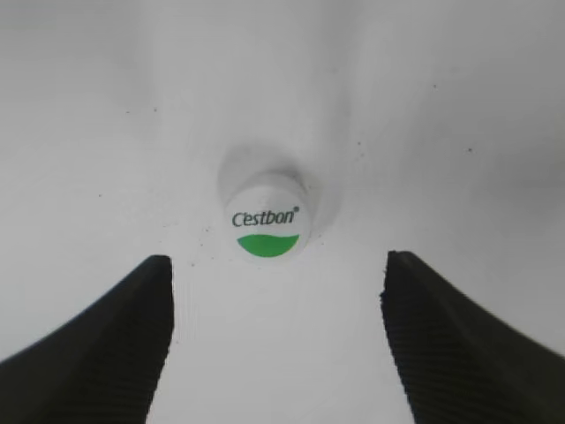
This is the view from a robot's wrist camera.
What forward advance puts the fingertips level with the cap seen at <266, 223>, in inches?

0.6 inches.

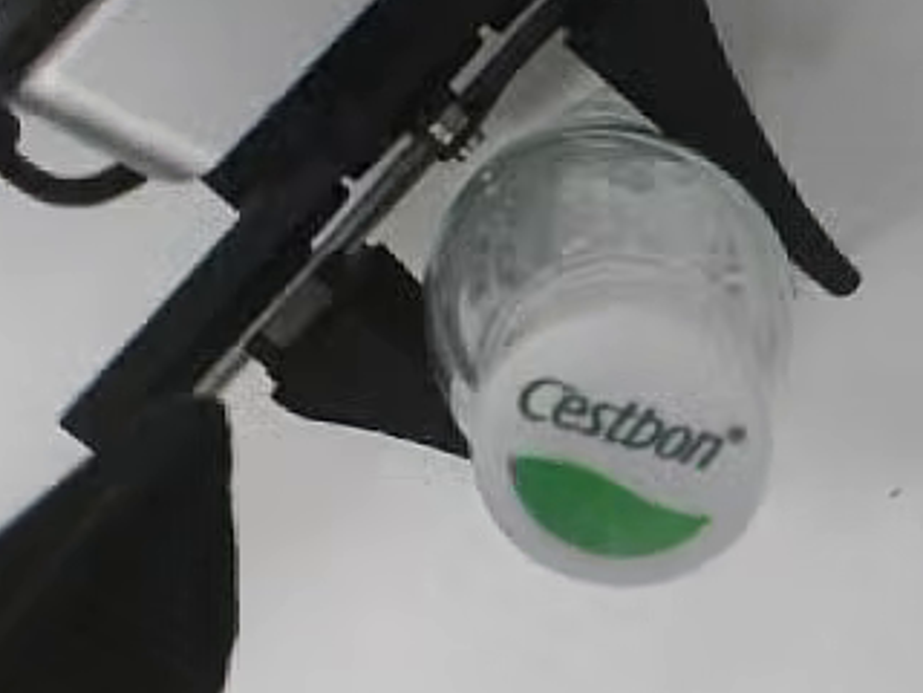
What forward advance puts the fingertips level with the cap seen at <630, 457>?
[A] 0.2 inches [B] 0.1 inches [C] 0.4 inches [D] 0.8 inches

D

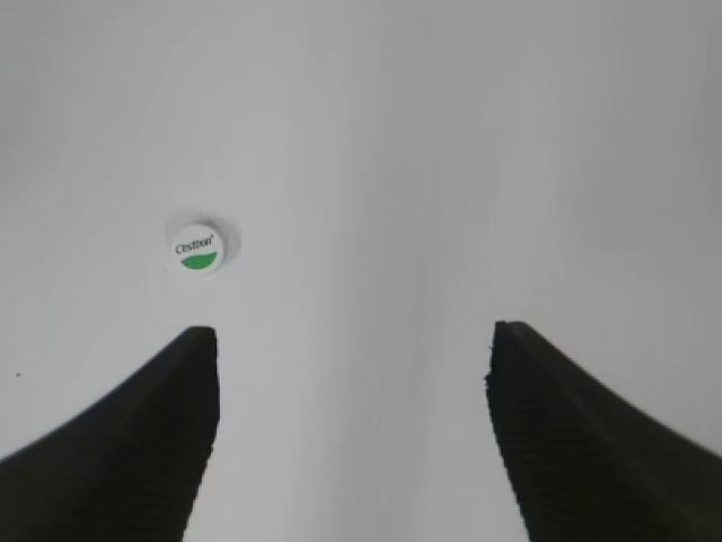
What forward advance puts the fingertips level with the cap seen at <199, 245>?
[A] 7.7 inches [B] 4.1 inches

A

